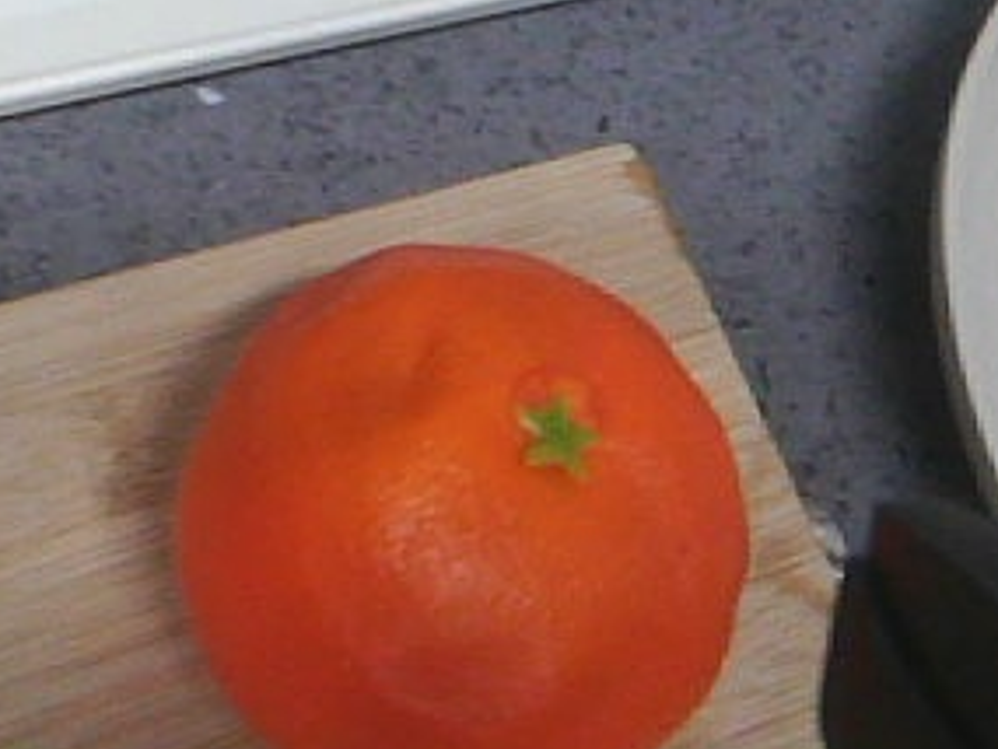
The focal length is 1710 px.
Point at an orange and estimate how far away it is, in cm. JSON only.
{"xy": [463, 526], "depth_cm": 18.9}
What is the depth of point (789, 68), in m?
0.309
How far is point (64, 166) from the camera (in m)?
0.271
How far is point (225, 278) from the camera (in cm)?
25.3
